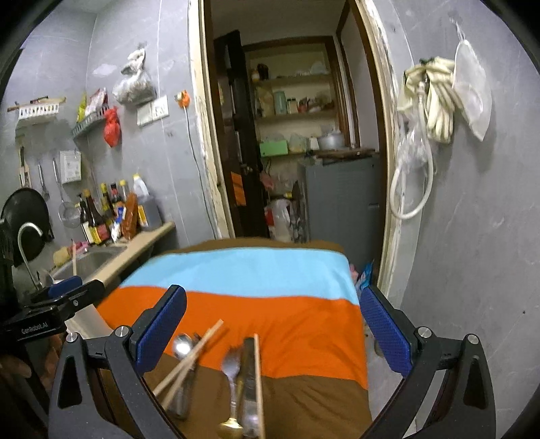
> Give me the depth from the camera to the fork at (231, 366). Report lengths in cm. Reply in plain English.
Along the camera's viewing axis, the fork at (231, 366) is 21.9 centimetres out.
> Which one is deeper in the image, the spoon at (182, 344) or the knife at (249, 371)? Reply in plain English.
Between the knife at (249, 371) and the spoon at (182, 344), the greater distance from the camera belongs to the spoon.
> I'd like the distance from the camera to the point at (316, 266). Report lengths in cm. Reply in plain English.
From where the picture was taken, the point at (316, 266) is about 42.3 centimetres away.
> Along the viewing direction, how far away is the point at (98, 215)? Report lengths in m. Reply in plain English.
From the viewpoint of this photo, the point at (98, 215) is 0.700 metres away.
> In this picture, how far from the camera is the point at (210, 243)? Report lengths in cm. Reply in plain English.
Looking through the camera, the point at (210, 243) is about 56.9 centimetres away.
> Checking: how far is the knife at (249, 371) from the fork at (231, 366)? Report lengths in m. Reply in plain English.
distance from the knife at (249, 371) to the fork at (231, 366) is roughly 0.024 metres
